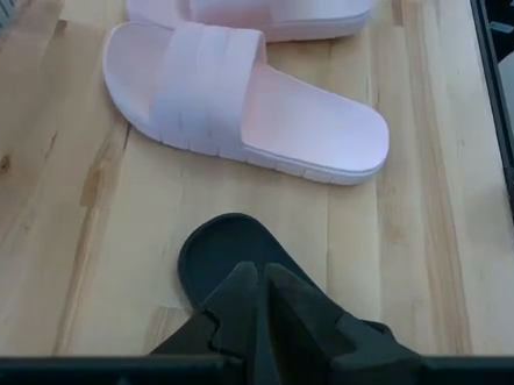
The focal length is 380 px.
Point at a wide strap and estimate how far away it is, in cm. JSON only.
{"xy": [214, 52], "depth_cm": 28.6}
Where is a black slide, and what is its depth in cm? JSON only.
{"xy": [231, 240], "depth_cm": 27.0}
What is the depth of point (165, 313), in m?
0.27
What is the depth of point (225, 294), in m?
0.08
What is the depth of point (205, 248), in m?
0.26
